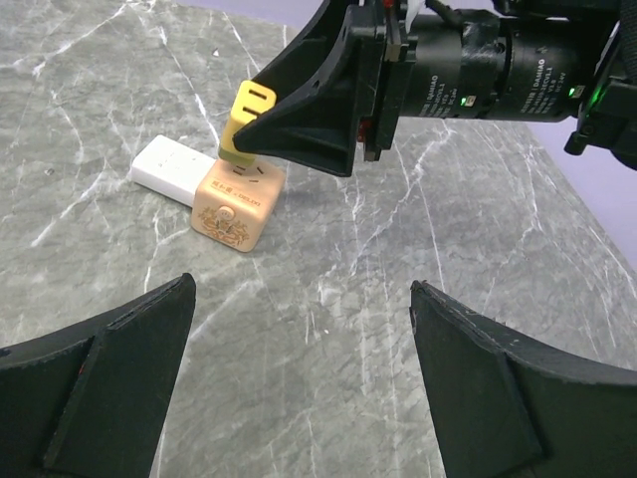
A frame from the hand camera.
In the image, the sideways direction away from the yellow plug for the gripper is right.
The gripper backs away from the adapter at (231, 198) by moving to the right.
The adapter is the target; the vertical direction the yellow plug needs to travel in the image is down.
